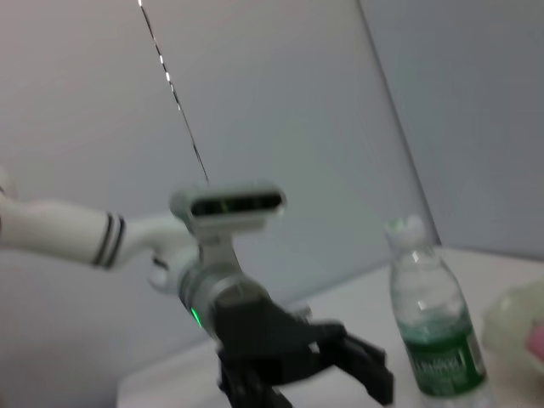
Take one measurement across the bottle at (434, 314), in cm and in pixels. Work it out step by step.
True size ≈ 5.9 cm
Edge pixels: (397, 327), (466, 304)
Apparent size = √((466 - 397)² + (327 - 304)²) = 73 px
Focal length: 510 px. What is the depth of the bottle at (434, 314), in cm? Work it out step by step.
Distance = focal length · true size / apparent size = 510 · 5.9 / 73 = 41.2 cm
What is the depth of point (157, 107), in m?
0.84
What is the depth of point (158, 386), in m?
0.74
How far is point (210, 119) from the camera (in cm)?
86.4
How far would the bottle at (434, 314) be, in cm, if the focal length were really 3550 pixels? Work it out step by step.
Distance = focal length · true size / apparent size = 3550 · 5.9 / 73 = 286.9 cm
